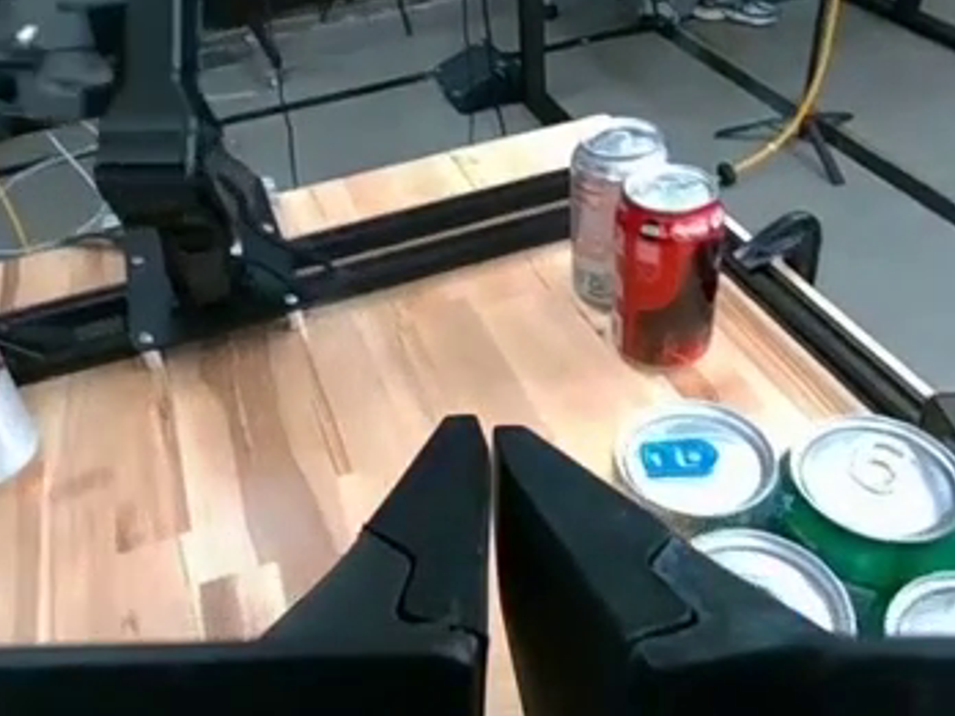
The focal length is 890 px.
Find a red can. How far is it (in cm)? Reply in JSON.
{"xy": [670, 207], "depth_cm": 52.5}
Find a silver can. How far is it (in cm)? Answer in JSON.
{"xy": [764, 558], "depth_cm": 25.9}
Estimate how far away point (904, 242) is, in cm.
215.3
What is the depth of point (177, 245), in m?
0.630
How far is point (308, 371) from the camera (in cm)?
62.3
